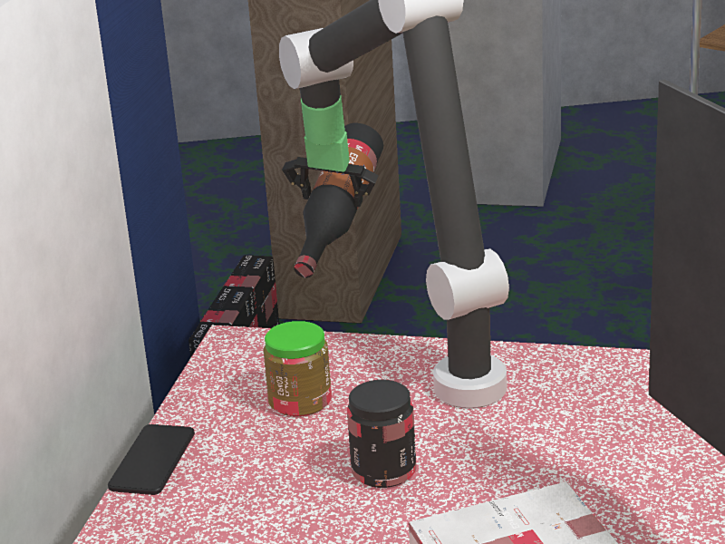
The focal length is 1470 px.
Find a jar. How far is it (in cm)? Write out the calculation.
Location: (297, 368)
Edges: (293, 322), (301, 415)
Apparent span = √((301 − 293)² + (415 − 322)²) = 93 px
True span ≈ 12.5 cm
Depth = focal length × true span / apparent span = 1470 × 12.5 / 93 = 197.6 cm
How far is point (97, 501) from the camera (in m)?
2.11
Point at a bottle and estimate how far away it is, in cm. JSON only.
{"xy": [335, 199], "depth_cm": 223.0}
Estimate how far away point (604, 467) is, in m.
1.81
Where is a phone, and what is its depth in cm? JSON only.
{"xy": [151, 460], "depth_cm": 187.1}
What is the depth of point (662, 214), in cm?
155.8
